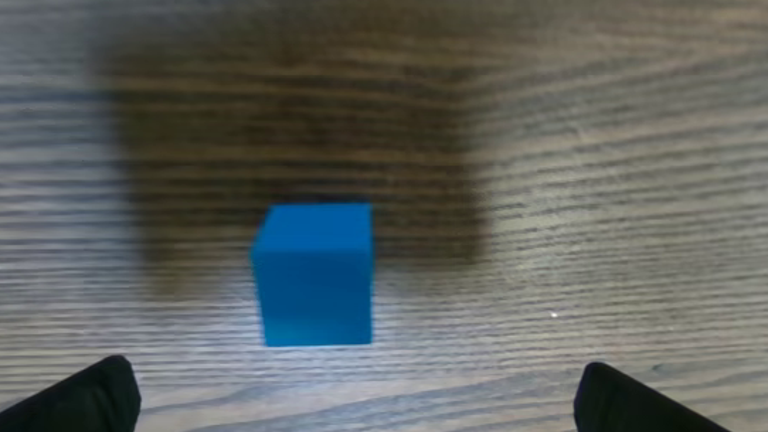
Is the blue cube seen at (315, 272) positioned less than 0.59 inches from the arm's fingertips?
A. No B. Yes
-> A
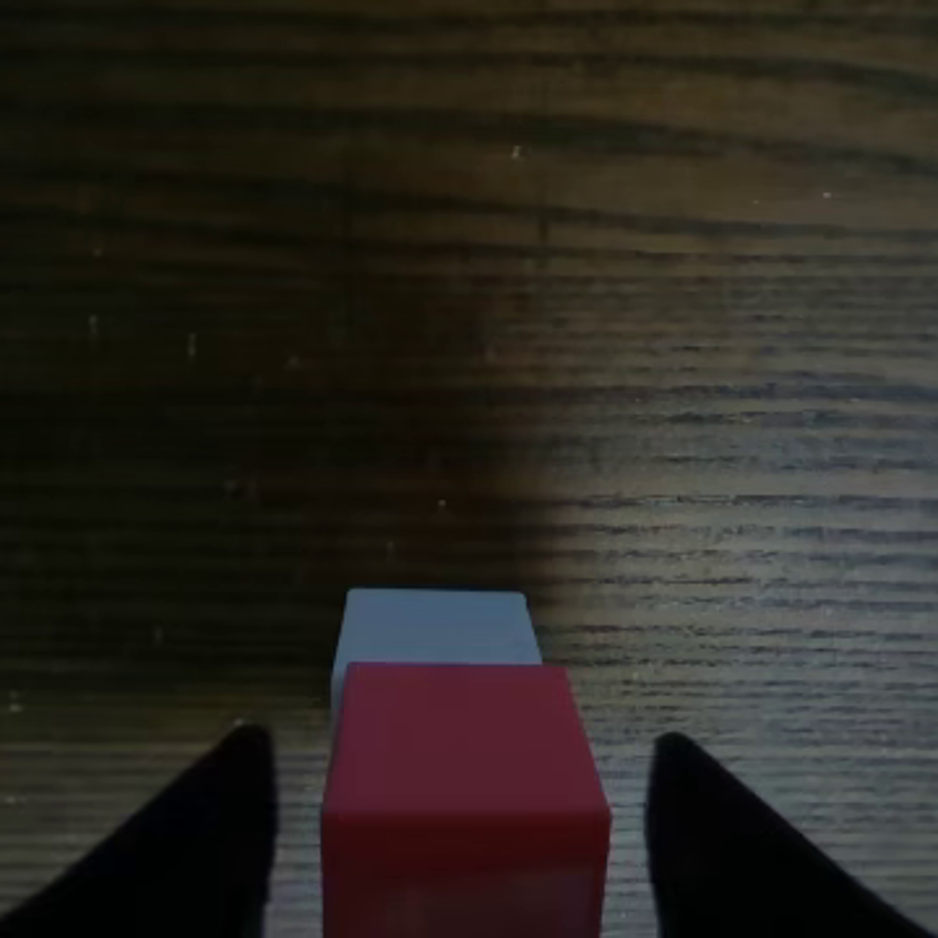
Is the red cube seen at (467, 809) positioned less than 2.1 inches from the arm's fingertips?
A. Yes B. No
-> A
